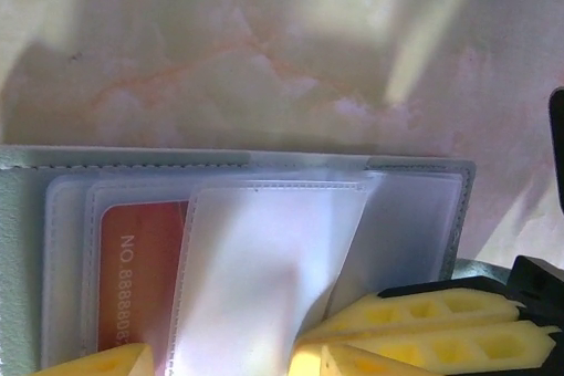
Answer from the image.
Report the horizontal and vertical correction that brings the gripper in line with the red-orange credit card.
=> 2.0 cm to the left and 1.7 cm up, roughly.
How far apart sideways are the gripper tips and the card holder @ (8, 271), and in what direction?
=> 4.0 cm to the left to line up with the card holder.
Looking at the wrist feed, should the fingers be moved up or down to point at the card holder?
=> Nudge it up.
